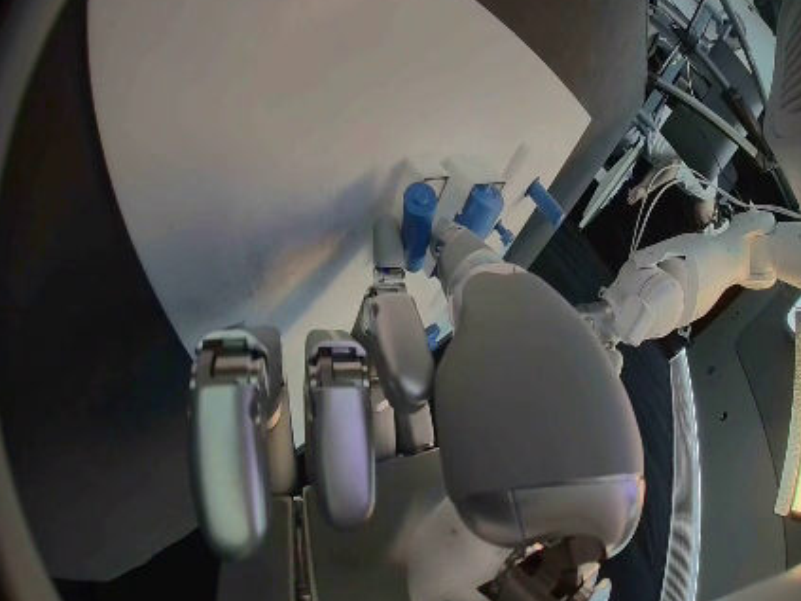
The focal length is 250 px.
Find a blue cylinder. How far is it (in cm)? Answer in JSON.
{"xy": [481, 209], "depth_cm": 13.9}
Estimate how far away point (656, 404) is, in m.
1.511
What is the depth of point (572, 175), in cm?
38.3
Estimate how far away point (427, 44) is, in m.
0.077
